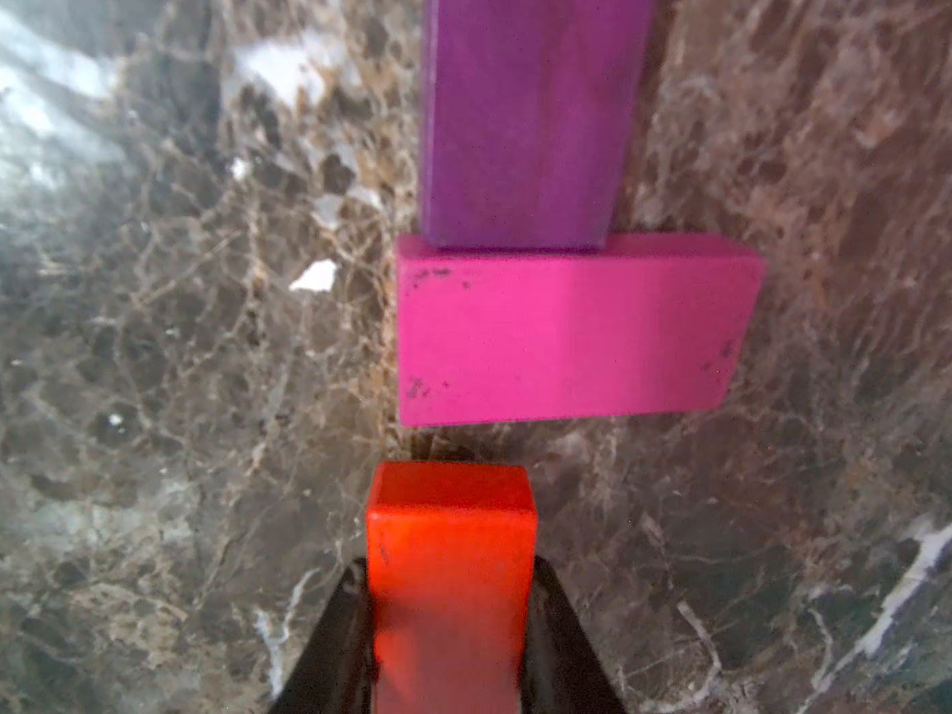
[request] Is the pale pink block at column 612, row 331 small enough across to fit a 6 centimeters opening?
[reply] Yes
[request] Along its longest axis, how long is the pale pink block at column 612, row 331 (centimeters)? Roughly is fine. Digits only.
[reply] 6
